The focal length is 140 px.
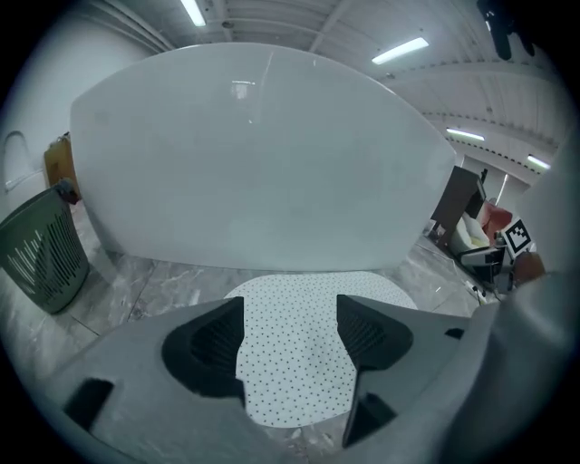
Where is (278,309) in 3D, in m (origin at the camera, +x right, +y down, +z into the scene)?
(-0.029, 0.205, 0.323)

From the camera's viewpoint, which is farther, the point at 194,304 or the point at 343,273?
the point at 343,273

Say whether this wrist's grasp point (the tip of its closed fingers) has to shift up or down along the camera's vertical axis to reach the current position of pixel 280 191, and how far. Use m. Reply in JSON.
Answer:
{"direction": "up", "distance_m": 0.138}

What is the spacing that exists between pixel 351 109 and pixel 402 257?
25.09 inches

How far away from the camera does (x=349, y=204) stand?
1.088 feet

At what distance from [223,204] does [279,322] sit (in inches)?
12.13

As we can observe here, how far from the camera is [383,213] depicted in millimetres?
365

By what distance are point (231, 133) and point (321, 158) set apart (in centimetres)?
18.2

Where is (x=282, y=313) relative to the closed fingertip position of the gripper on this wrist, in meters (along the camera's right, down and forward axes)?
(-0.027, 0.158, 0.206)

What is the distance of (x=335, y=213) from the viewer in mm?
341

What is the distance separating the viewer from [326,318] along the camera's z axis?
31.9 cm

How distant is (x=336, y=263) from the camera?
454mm

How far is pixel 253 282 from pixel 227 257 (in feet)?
0.349

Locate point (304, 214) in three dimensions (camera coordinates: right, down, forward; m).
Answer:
(0.034, -0.040, 0.330)

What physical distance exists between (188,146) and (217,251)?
10.84 inches

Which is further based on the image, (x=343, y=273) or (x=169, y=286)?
(x=343, y=273)

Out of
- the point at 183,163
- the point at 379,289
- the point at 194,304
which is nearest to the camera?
the point at 183,163

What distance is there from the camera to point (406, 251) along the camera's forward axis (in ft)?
1.663

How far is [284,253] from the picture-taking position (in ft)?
1.296

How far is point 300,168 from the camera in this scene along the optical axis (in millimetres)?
267

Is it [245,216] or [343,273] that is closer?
[245,216]

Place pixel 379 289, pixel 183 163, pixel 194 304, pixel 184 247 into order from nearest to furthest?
pixel 183 163 < pixel 194 304 < pixel 184 247 < pixel 379 289

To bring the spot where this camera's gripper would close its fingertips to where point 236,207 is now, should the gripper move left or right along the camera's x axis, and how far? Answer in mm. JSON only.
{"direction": "left", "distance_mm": 130}

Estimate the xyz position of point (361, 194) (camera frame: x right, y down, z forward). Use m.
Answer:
(0.182, -0.092, 0.320)

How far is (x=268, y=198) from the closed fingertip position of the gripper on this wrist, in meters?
0.231

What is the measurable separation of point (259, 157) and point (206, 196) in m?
0.144

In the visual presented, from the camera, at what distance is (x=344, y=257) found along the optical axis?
445mm
